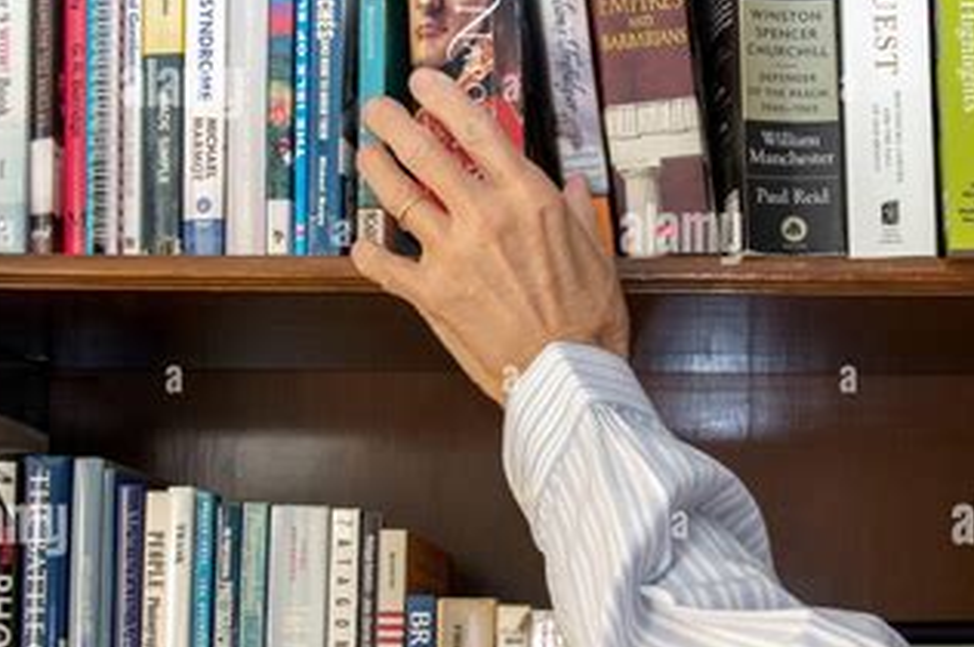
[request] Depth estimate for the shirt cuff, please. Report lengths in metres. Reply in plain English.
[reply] From the look of it, the shirt cuff is 1.61 meters from the camera.
